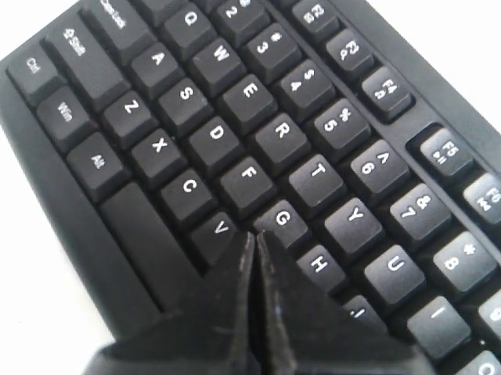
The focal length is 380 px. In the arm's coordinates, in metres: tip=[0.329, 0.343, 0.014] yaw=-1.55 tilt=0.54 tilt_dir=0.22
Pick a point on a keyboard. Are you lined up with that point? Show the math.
Keyboard: at (236, 117)
Spot straight below the gripper: (256, 277)
Error right in the image ≈ -0.008 m
Error up in the image ≈ 0.055 m
Image right, in the arm's axes = (cos(yaw), sin(yaw)) = (cos(-1.55), sin(-1.55)) = (0.021, -1.000)
Image up, in the arm's axes = (-sin(yaw), cos(yaw)) = (1.000, 0.021)
Move = error right × image right + error up × image up = -0.008 × (0.021, -1.000) + 0.055 × (1.000, 0.021) = (0.055, 0.009) m
Goal = tip + move = (0.329, 0.343) + (0.055, 0.009) = (0.384, 0.352) m
Length of the move = √(0.055² + 0.009²) = 0.056 m
Lined up (within 0.02 m)? 0.056 ≥ 0.02, so no
